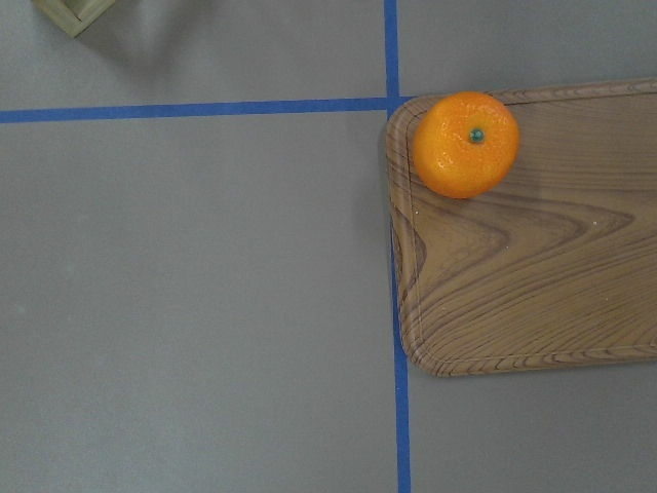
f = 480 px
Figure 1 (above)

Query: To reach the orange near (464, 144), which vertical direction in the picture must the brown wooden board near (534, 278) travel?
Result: up
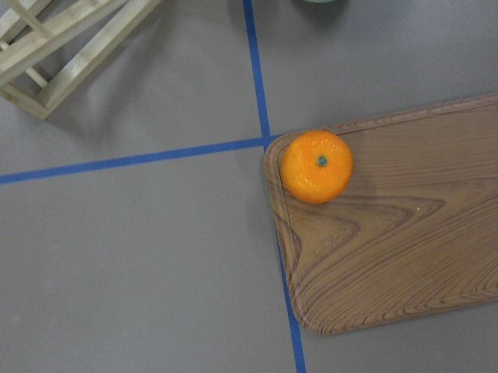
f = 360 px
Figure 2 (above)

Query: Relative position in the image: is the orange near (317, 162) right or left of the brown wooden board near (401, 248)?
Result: left
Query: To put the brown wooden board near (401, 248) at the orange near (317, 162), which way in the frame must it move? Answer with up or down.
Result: up
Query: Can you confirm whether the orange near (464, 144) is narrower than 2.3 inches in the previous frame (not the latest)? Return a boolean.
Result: False
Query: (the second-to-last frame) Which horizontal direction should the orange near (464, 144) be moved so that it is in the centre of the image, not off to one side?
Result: left
